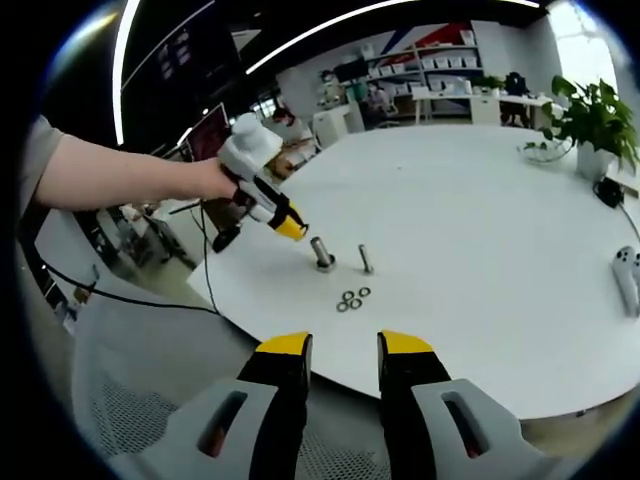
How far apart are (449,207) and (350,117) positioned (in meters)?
3.92

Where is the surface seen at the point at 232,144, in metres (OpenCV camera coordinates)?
(-0.134, -0.125, 0.232)

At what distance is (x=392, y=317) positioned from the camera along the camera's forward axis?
10.71 inches

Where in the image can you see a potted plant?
(590, 120)

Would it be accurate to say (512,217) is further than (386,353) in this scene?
Yes

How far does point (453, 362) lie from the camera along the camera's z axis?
193mm

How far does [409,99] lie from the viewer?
12.897ft

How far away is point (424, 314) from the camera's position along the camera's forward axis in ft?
0.85

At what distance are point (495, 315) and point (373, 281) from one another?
0.20 m

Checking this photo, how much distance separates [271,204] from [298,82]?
564.4 centimetres

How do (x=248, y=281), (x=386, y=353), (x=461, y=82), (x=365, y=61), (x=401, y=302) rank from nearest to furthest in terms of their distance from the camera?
(x=386, y=353)
(x=401, y=302)
(x=248, y=281)
(x=461, y=82)
(x=365, y=61)

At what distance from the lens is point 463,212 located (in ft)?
1.24

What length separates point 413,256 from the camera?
13.48 inches

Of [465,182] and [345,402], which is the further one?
[465,182]

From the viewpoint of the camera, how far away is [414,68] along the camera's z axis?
135.23 inches

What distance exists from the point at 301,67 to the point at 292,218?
224.50 inches

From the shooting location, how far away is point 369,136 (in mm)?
1045

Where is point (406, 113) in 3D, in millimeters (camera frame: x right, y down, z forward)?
(1618, -2898, 4027)
